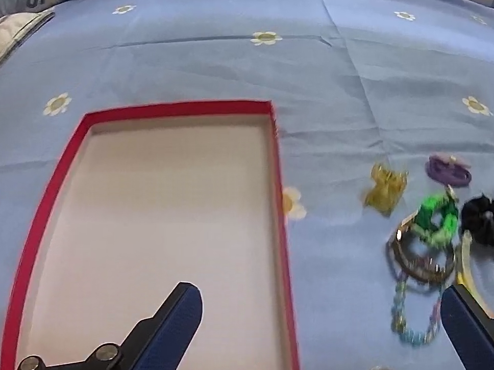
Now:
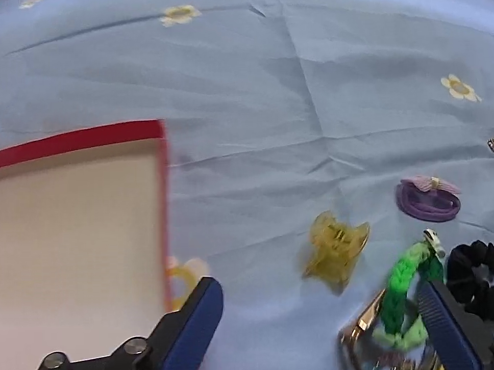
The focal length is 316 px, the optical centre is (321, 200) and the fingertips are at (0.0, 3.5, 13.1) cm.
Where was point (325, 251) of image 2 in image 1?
[379, 186]
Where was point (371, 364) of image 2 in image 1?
[409, 262]
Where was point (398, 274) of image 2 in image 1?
[427, 201]
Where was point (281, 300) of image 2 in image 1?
[348, 216]
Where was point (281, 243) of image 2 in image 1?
[349, 184]
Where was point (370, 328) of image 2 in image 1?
[407, 239]
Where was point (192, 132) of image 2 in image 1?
[285, 115]
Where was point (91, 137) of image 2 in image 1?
[209, 108]
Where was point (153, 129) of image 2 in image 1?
[264, 107]
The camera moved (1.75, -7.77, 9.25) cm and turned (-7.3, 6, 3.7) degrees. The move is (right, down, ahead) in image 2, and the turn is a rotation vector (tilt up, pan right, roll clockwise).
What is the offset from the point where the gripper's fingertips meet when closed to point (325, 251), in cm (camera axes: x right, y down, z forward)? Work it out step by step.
Match in image 1: (379, 186)
Lens distortion: small
With the camera's turn undone = (379, 186) rotated by (7.3, -6, -3.7) degrees = (344, 143)
Parallax in y = 143 − 251 = -108 px
Pixels from centre = 143 − 200 = -57 px
Depth = (focal length × move down − pixels from centre × move ahead) ÷ parallax = (316 × (-7.77) − (-57) × 9.25) ÷ (-108) = (-2455.32 − (-527.25)) ÷ (-108) = -1928.07 ÷ (-108) = 17.9 cm
Right of the camera = (x − centre x) × depth ÷ focal length = (325 − 321) × 17.9 ÷ 316 = 0.2 cm
Down from the camera = (y − centre y) × depth ÷ focal length = (251 − 200) × 17.9 ÷ 316 = 2.9 cm
Offset = (right, down, depth) − fingertips = (0.2, 2.9, 17.9) − (0.0, 3.5, 13.1) = (0.2, -0.6, 4.8) cm
Would the fingertips close on that exact spot? no
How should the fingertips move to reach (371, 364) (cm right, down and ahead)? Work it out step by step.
Match in image 1: (409, 262)
Lens distortion: too large to triangulate
Depth ≈ 16.1 cm
Right of the camera ≈ 2.8 cm
Down from the camera ≈ 9.3 cm
Offset = (right, down, depth) − fingertips = (2.8, 9.3, 16.1) − (0.0, 3.5, 13.1) = (2.8, 5.8, 3.0) cm
Would the fingertips close on that exact spot? no
